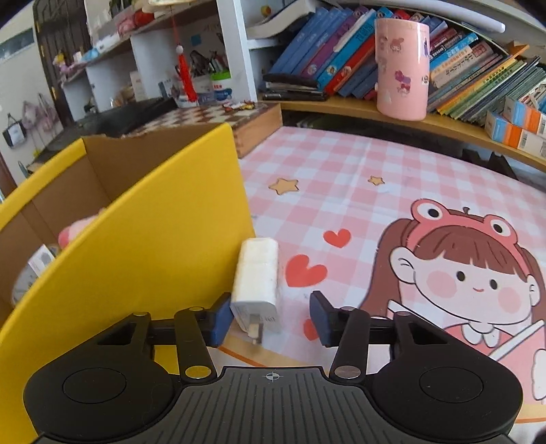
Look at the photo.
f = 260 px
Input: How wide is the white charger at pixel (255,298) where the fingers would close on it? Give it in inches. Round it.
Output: Approximately 1 inch.
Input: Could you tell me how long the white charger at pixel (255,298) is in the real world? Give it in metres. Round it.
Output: Probably 0.07 metres.
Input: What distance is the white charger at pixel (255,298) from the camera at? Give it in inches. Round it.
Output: Estimated at 5 inches.
